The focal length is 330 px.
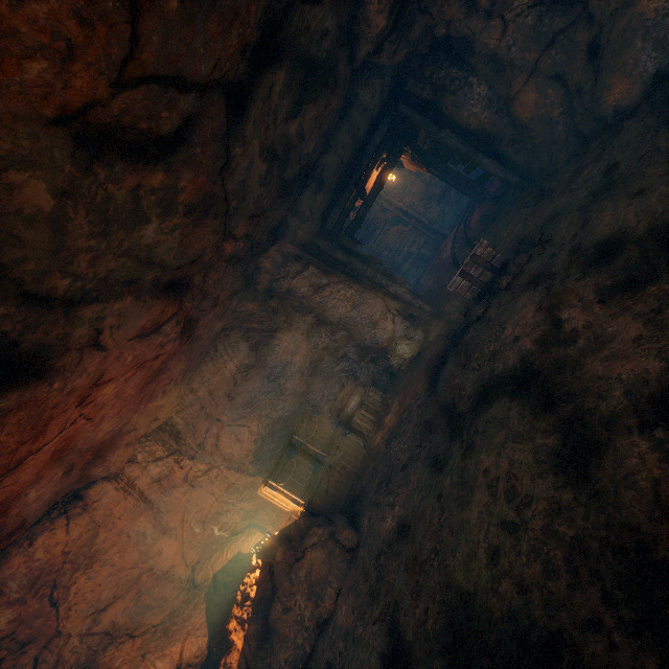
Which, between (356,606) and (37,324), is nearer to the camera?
(37,324)

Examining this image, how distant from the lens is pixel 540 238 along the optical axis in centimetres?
586

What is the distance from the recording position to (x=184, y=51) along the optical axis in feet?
8.88

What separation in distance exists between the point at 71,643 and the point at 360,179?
1234 centimetres

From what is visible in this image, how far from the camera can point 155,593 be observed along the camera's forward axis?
823 centimetres

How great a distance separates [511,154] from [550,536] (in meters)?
9.31

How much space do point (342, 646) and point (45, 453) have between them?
16.4ft

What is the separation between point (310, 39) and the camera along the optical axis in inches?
201

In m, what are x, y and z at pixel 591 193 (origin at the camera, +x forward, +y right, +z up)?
(5.22, 4.00, 2.19)

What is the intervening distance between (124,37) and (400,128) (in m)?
9.18

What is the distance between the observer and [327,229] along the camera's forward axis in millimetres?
10336

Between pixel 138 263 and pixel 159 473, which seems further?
pixel 159 473

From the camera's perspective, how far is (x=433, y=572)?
12.0ft

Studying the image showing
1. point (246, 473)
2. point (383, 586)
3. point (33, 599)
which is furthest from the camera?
point (246, 473)

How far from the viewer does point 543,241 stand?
549 cm

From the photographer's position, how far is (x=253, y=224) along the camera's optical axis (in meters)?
6.91

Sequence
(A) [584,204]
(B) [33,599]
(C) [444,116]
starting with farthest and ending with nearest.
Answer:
(C) [444,116]
(B) [33,599]
(A) [584,204]

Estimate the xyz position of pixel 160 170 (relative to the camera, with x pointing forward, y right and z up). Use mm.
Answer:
(3625, -1886, 1773)

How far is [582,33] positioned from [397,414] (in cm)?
813

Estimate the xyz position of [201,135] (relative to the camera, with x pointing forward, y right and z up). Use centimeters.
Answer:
(377, -150, 225)

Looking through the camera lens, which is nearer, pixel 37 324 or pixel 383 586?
pixel 37 324

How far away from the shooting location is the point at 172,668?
6.58m

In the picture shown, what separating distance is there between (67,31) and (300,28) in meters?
3.74
